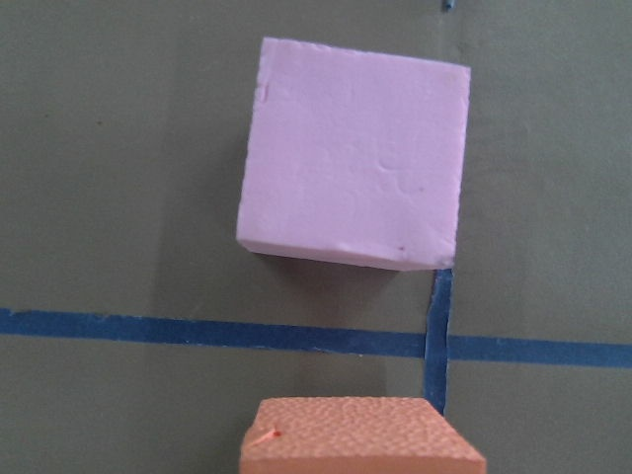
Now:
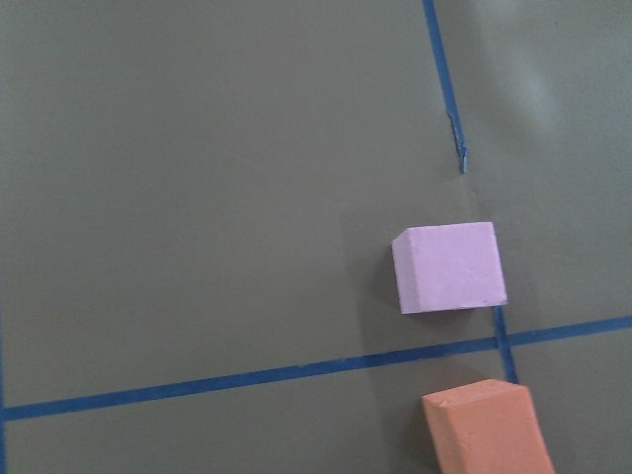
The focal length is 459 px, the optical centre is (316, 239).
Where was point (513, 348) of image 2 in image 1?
[452, 362]
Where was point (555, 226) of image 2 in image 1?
[595, 150]
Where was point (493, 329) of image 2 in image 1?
[423, 319]
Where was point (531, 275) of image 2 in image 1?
[526, 231]
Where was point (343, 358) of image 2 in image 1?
[104, 313]
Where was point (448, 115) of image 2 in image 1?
out of view
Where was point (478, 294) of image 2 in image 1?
[390, 231]
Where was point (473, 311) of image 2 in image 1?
[393, 276]
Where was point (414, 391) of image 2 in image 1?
[233, 407]
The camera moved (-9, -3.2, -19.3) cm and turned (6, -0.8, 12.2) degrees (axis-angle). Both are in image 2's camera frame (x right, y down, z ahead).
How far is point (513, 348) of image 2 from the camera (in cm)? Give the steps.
Same point in image 1: (452, 362)
Lens distortion: small
Without the rotation = (452, 362) rotated by (-6, 0.8, -12.2) degrees = (492, 382)
Parallax in y = 382 - 348 = 34 px
Pixels from centre = 382 - 239 = 143 px
Depth = (focal length × move down - pixels from centre × move ahead) / parallax = (459 × (-3.2) - 143 × (-19.3)) / 34 = (-1468.8 - (-2759.9)) / 34 = 1291.1 / 34 = 38.0 cm
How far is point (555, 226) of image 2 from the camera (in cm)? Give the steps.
Same point in image 1: (595, 150)
Lens distortion: small
Without the rotation = (595, 150) rotated by (-6, 0.8, -12.2) degrees = (578, 142)
Parallax in y = 142 - 226 = -84 px
Pixels from centre = 142 - 239 = -97 px
Depth = (focal length × move down - pixels from centre × move ahead) / parallax = (459 × (-3.2) - (-97) × (-19.3)) / (-84) = (-1468.8 - 1872.1) / (-84) = -3340.9 / (-84) = 39.8 cm
